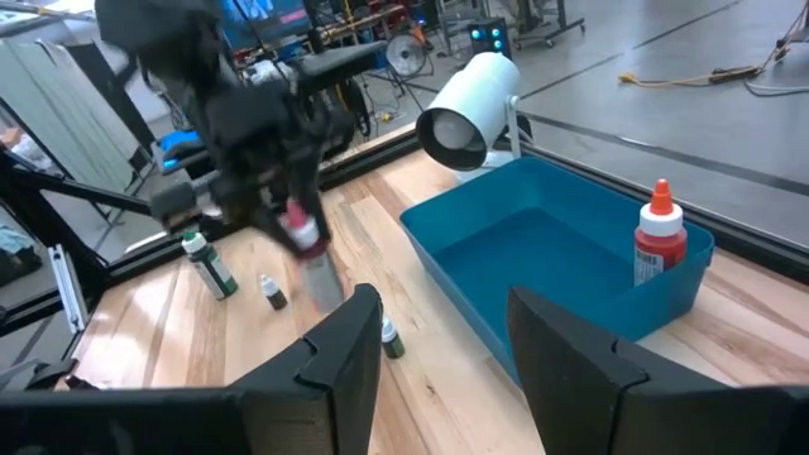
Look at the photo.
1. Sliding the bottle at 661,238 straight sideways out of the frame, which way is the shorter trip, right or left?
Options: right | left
right
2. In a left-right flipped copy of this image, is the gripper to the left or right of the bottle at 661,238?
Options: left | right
right
